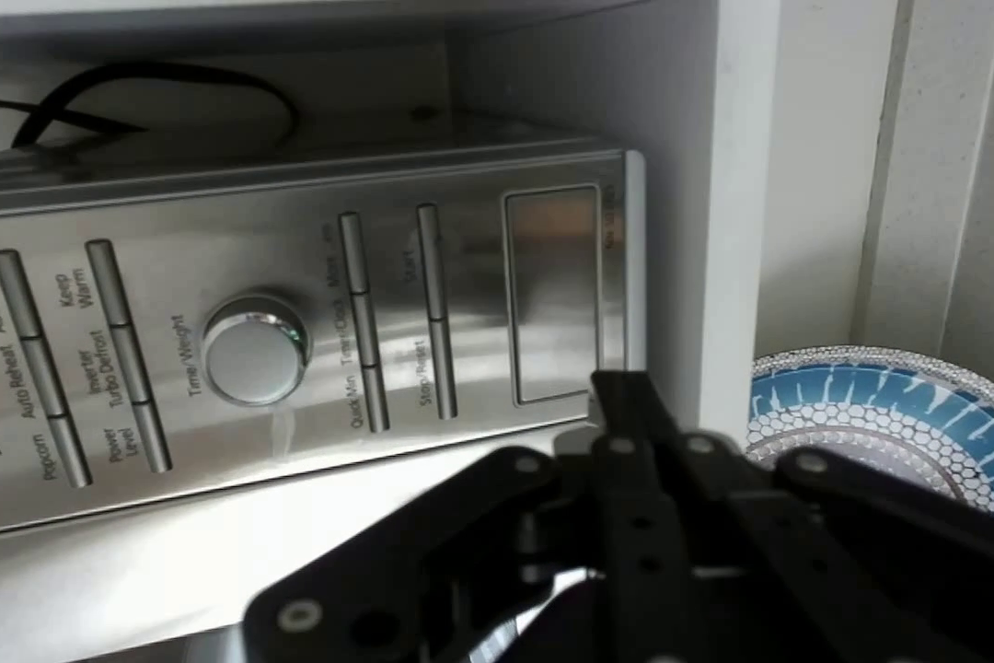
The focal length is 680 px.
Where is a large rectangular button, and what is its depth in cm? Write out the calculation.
Position in the image: (554, 304)
Endpoints: (549, 188), (562, 395)
Span in pixels = sqrt((562 - 549)^2 + (395 - 188)^2) = 207 px
Actual span: about 6.5 cm
Depth = focal length * actual span / span in pixels = 680 * 6.5 / 207 = 21.4 cm
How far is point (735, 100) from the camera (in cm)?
19.3
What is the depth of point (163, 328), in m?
0.18
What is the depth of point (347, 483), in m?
0.20
